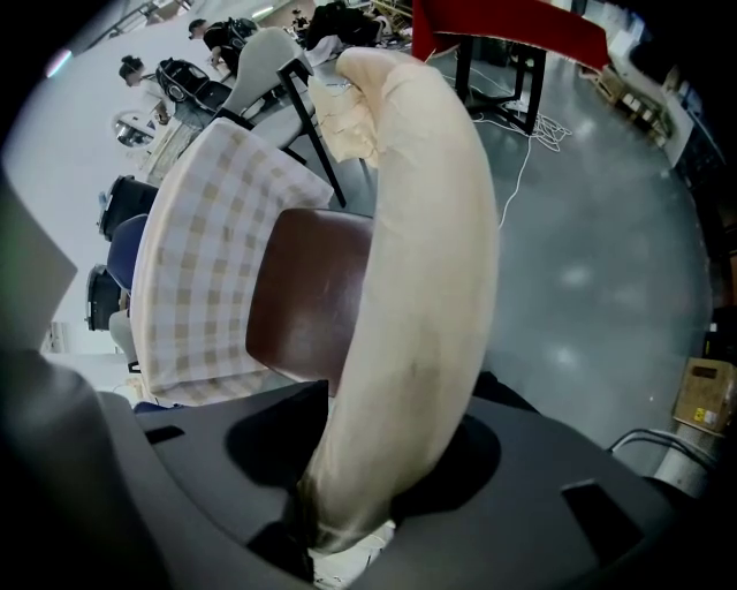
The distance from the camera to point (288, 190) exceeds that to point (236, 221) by 10.1 centimetres.
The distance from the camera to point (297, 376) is 36.1 centimetres.
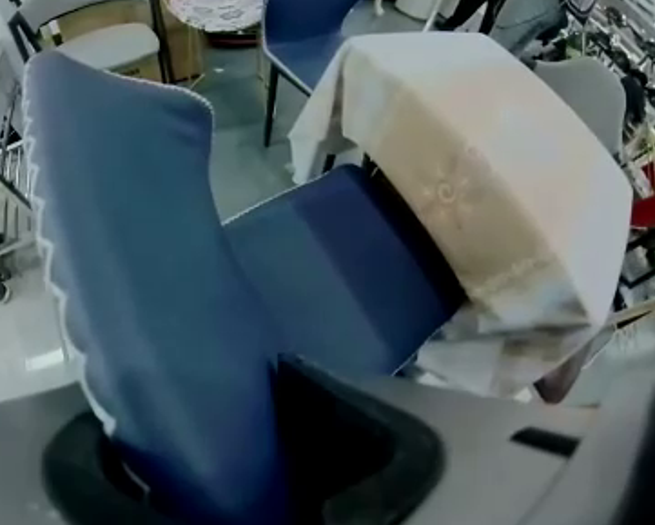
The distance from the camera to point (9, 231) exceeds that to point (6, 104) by 22.5 centimetres.
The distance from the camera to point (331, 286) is 49.3 centimetres.
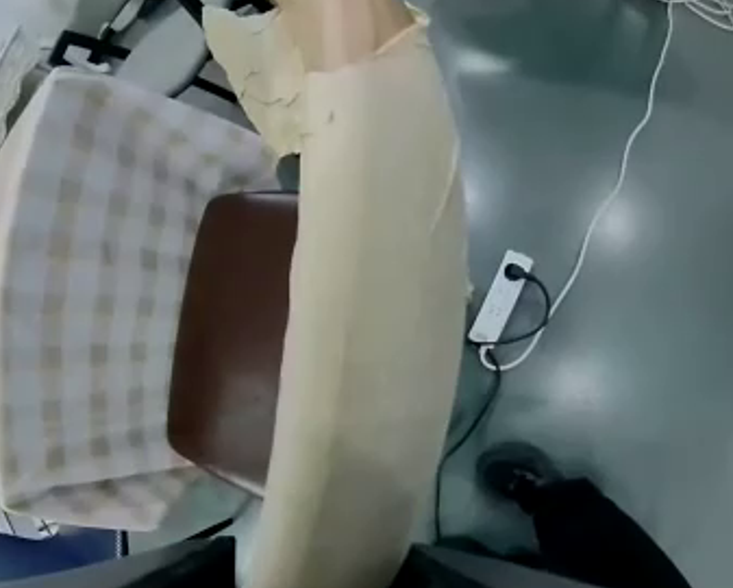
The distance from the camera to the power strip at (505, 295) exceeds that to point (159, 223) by 19.8 centimetres.
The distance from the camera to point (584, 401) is 59.3 centimetres.
